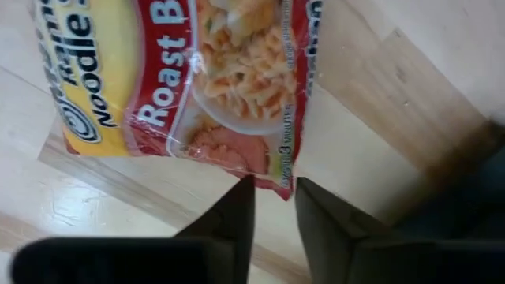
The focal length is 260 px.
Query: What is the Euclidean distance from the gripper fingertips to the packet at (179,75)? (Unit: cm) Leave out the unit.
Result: 5.9
